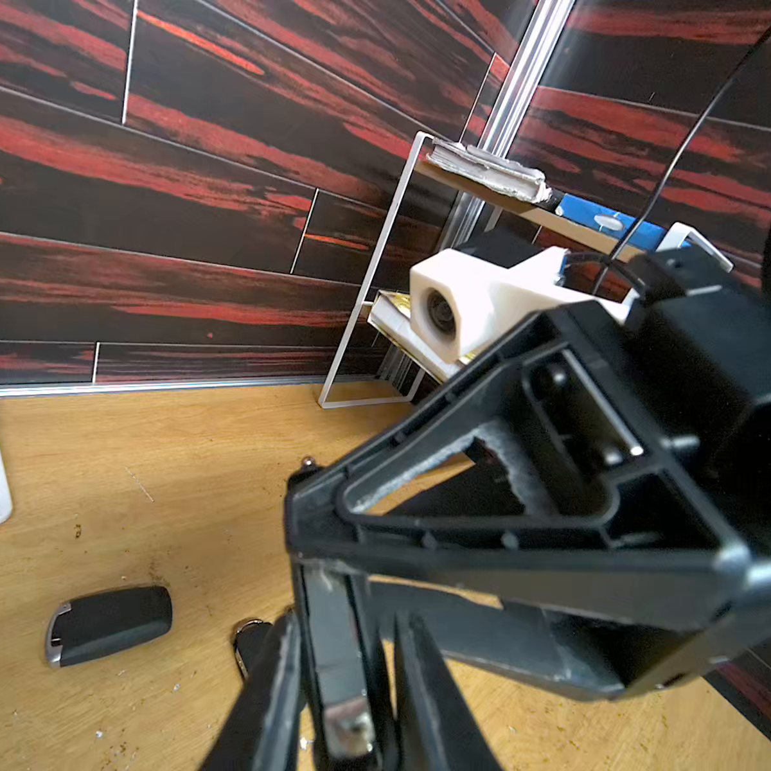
Input: How wide is the black car key seen at (100, 624) from the gripper's point of view, in centimeters? Return JSON.
Output: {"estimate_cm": 4.0}
